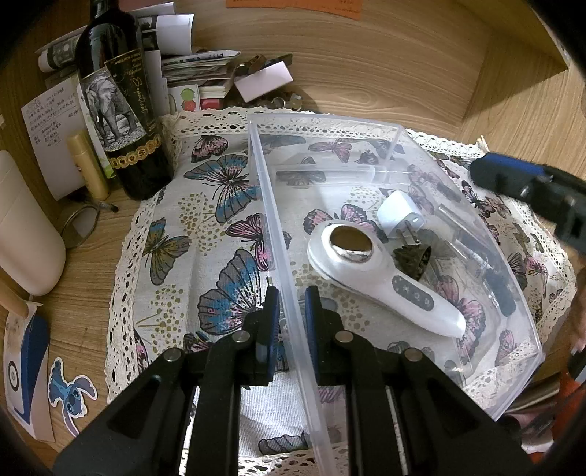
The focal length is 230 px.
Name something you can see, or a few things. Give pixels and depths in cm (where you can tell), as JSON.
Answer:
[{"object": "clear bin", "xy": [366, 126]}, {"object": "dark round grinder", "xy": [411, 258], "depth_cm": 17.3}]

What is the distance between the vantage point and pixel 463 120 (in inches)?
14.30

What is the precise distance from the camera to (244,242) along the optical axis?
7.10 inches

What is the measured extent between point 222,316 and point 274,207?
0.09m

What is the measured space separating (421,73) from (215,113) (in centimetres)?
38.0

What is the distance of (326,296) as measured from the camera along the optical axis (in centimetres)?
15.9

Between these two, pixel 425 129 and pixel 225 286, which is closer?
pixel 225 286

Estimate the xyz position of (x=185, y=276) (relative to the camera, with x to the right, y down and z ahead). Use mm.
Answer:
(-82, 30, 156)

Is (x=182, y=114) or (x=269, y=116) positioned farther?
(x=182, y=114)

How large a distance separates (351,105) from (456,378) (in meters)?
0.42

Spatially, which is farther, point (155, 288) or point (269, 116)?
point (269, 116)

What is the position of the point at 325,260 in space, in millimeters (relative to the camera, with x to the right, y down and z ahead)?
(21, 15, 140)

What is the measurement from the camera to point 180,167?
0.766 ft

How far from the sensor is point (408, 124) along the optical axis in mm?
384

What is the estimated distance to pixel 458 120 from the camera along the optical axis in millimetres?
370

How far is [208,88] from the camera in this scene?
0.20 metres

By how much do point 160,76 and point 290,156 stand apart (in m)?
0.17

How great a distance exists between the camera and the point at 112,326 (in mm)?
123
